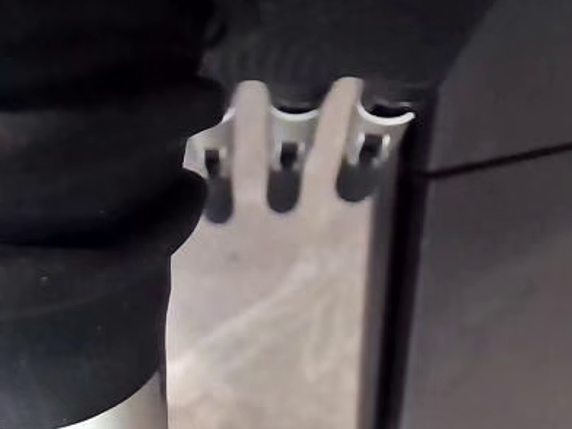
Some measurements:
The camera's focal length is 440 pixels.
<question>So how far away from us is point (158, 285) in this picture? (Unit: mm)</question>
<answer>around 75 millimeters</answer>
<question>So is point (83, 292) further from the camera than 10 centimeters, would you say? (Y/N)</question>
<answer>N</answer>
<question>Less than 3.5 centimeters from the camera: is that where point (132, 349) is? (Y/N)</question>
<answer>N</answer>
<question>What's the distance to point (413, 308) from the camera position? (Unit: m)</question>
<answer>around 0.328 meters</answer>
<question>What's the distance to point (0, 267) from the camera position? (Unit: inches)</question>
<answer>around 2.1 inches</answer>
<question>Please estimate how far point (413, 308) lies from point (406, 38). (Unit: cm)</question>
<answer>around 27.9 centimeters</answer>
